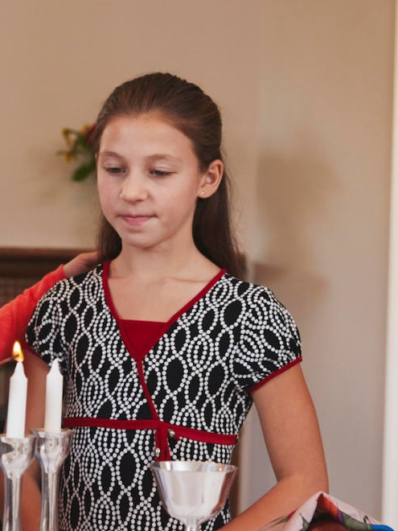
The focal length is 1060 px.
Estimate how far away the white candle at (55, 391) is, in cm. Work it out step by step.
Opposite edges: (55, 360), (52, 431)
Actual size ≈ 6.9 cm
Apparent size = √((55 - 52)² + (431 - 360)²) = 71 px
Depth = focal length · actual size / apparent size = 1060 · 6.9 / 71 = 103.0 cm
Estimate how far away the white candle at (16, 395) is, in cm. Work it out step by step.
Opposite edges: (19, 361), (14, 438)
Actual size ≈ 7.0 cm
Apparent size = √((19 - 14)² + (438 - 361)²) = 77 px
Depth = focal length · actual size / apparent size = 1060 · 7.0 / 77 = 96.4 cm
